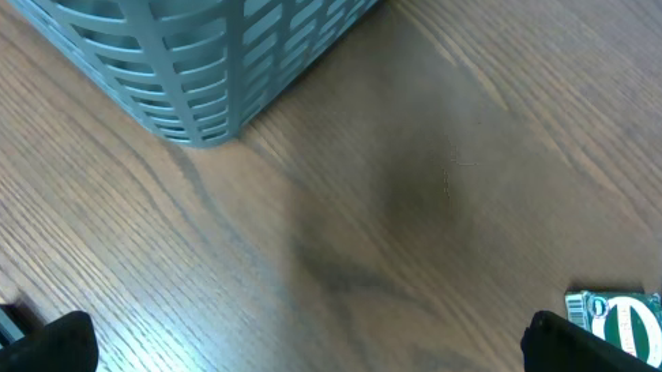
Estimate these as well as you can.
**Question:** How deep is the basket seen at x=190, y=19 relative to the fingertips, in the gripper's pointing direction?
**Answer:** 0.11 m

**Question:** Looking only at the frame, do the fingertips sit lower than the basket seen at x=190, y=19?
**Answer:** yes

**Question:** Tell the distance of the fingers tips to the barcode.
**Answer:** 0.33 m

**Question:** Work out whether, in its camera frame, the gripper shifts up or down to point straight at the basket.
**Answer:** up

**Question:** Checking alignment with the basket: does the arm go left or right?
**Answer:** left

